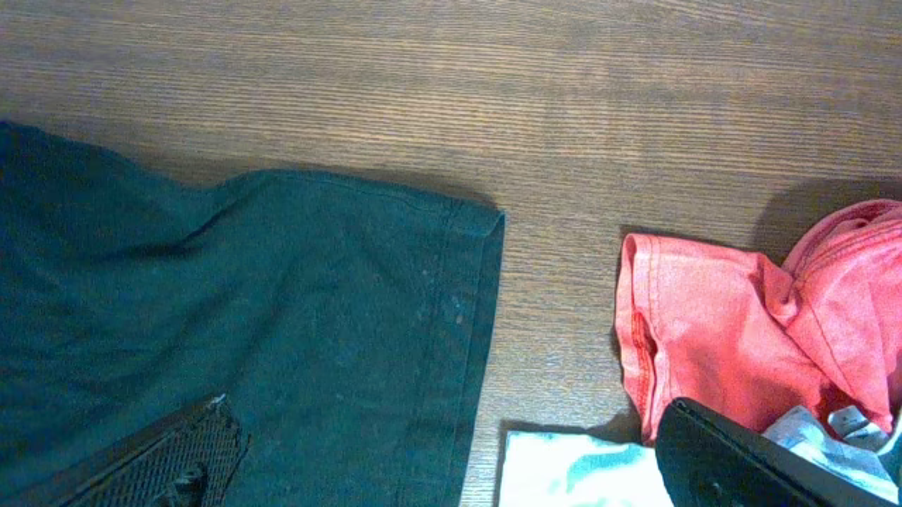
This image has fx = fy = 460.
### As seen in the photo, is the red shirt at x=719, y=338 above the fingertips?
Yes.

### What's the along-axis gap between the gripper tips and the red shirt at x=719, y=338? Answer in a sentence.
Counting only the direction the gripper points, the red shirt at x=719, y=338 is ahead of the jaw tips by 5.7 in.

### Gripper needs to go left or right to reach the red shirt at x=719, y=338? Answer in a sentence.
With respect to the fingers, the red shirt at x=719, y=338 is located on the right.

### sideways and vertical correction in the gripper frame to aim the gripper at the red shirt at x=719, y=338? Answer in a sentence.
The gripper should go 6.1 in to the right and 3.2 in down.

